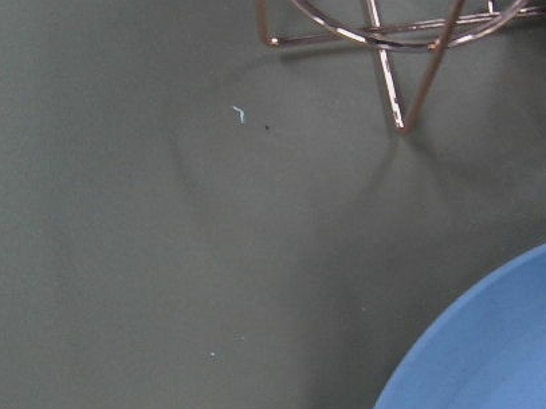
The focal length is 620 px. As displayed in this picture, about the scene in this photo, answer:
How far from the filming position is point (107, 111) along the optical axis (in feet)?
0.777

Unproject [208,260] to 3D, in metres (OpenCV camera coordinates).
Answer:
(-0.022, 0.020, 0.217)

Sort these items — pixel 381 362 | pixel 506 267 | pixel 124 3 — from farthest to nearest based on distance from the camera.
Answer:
pixel 124 3, pixel 381 362, pixel 506 267

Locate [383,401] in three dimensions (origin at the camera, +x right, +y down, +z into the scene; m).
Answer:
(0.031, 0.055, 0.171)

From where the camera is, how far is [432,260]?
0.703ft

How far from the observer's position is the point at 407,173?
22.5 cm

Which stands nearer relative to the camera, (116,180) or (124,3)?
(116,180)

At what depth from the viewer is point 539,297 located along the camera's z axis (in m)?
0.192

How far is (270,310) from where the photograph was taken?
0.210 metres

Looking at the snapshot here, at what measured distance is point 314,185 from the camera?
0.225 meters

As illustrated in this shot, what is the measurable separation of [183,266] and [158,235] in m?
0.014

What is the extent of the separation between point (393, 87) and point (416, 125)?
0.67 inches

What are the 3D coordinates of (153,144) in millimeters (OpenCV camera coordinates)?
(-43, -22, 232)

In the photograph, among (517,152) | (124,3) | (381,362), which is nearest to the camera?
(381,362)

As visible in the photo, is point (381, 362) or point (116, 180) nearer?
point (381, 362)

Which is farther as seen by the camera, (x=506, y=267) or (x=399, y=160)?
(x=399, y=160)

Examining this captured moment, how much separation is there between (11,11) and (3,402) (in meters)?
0.147

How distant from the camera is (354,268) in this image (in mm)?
214

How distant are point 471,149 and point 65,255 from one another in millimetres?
149

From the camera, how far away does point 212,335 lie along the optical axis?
0.208 meters

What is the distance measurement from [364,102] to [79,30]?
112mm

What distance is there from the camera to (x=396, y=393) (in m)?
0.174

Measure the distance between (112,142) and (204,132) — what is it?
0.033 m
